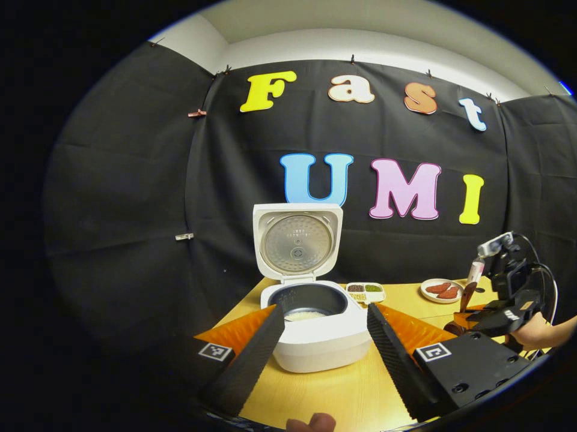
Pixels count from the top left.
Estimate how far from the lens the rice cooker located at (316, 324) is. 12.2 inches
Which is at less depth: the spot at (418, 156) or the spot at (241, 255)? the spot at (418, 156)
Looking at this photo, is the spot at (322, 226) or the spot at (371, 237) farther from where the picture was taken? the spot at (371, 237)
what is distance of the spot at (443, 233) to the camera 28.6 inches
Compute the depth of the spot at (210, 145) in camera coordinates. 35.9 inches
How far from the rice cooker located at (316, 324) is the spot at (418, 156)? 35.3 inches
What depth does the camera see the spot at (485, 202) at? 24.9 inches
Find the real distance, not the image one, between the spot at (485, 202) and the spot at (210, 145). 61.8 inches
